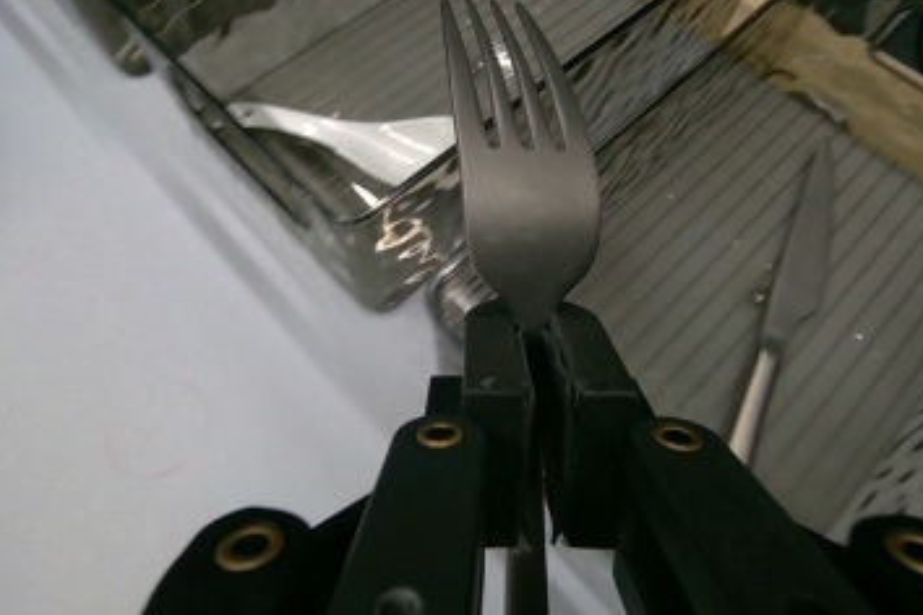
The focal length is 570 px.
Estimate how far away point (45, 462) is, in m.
0.218
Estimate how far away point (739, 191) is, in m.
0.273
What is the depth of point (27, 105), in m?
0.290
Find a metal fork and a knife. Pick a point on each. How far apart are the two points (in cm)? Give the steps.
Metal fork: at (527, 178), depth ~ 10.8 cm
Knife: at (804, 259), depth ~ 25.7 cm
Gap across the image ~ 14.2 cm
Depth gap = 25.7 - 10.8 = 14.9 cm
Total distance = sqrt(gap across the image**2 + depth gap**2) = sqrt(14.2**2 + 14.9**2) = 20.6 cm
